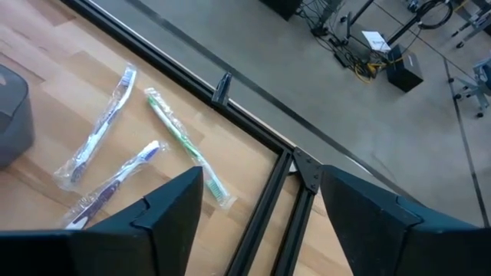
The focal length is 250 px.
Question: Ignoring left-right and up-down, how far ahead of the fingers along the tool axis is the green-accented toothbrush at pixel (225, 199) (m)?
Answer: 0.189 meters

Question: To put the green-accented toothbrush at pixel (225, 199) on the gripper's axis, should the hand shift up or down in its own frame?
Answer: Down

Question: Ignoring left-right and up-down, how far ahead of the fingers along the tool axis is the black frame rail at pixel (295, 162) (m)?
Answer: 0.268 meters

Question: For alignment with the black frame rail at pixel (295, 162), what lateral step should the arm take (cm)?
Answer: Right: 7.2 centimeters

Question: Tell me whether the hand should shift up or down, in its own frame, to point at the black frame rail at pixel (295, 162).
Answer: Down

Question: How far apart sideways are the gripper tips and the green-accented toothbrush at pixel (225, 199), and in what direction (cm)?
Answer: Left: 3.5 centimeters

